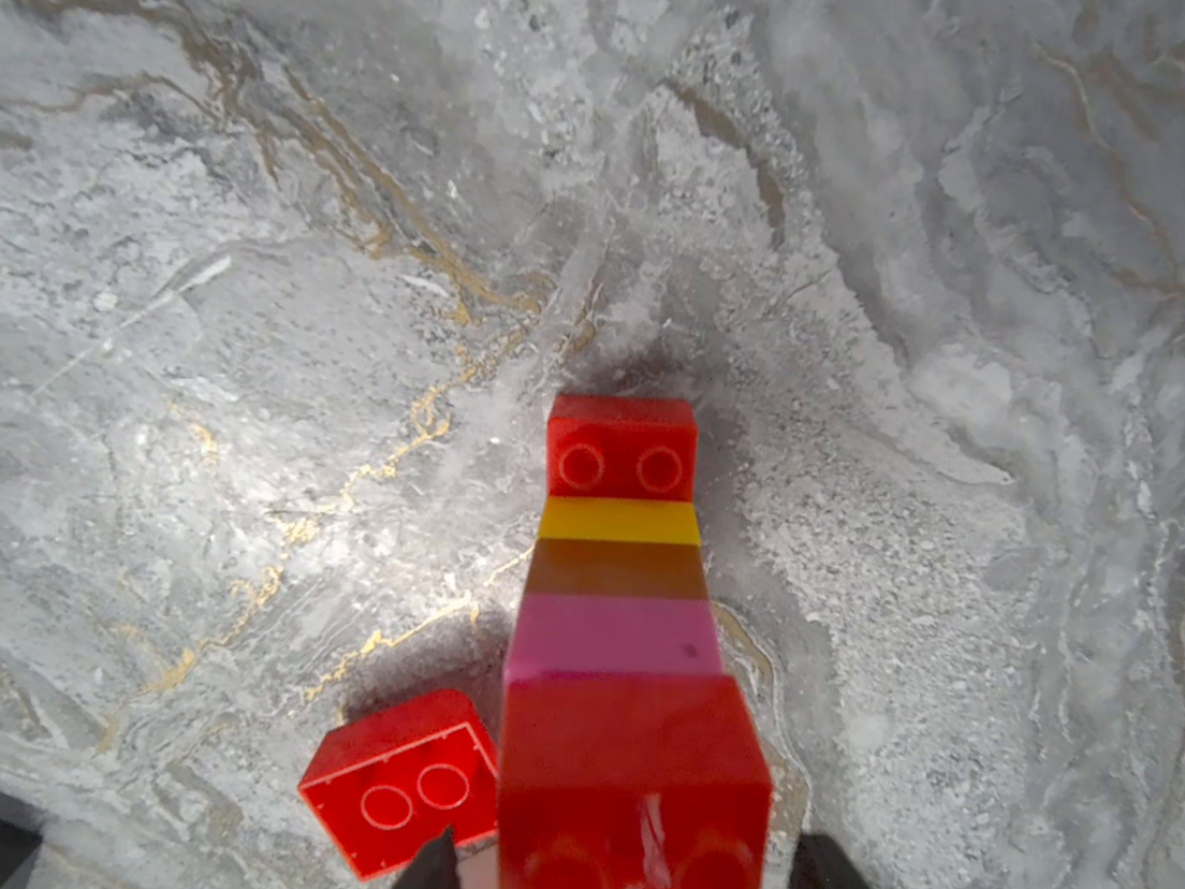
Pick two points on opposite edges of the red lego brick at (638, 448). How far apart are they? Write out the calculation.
Actual size ≈ 3.0 cm
Edge pixels: (548, 444), (696, 451)
Apparent size = √((696 - 548)² + (451 - 444)²) = 148 px
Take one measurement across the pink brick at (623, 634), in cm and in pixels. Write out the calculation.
Actual size ≈ 3.1 cm
Edge pixels: (512, 640), (716, 630)
Apparent size = √((716 - 512)² + (640 - 630)²) = 204 px
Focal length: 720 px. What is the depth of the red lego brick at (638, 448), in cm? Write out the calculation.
Distance = focal length × actual size / apparent size = 720 × 3.0 / 148 = 14.6 cm
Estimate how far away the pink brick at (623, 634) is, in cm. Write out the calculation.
Distance = focal length × actual size / apparent size = 720 × 3.1 / 204 = 10.9 cm
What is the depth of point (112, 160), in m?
0.150
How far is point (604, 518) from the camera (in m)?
0.139
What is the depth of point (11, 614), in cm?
18.6
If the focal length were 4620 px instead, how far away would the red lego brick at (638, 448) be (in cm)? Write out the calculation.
Distance = focal length × actual size / apparent size = 4620 × 3.0 / 148 = 93.6 cm
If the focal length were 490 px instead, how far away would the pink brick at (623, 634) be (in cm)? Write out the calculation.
Distance = focal length × actual size / apparent size = 490 × 3.1 / 204 = 7.4 cm
